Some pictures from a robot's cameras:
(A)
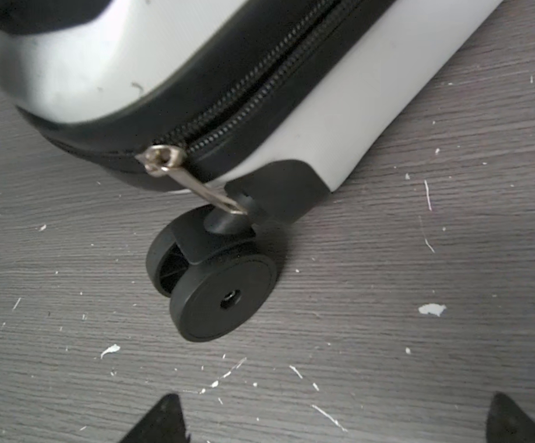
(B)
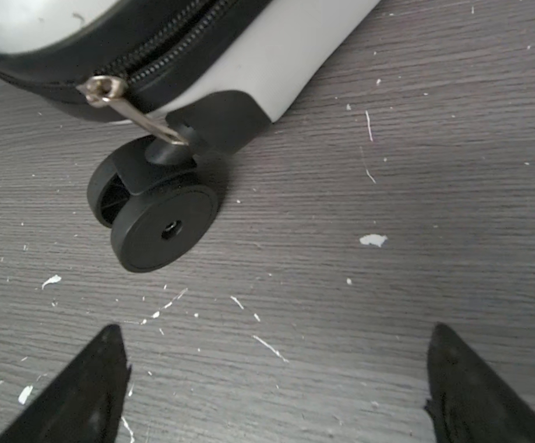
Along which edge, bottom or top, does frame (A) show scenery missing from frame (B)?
Top.
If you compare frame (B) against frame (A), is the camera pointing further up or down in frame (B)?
Down.
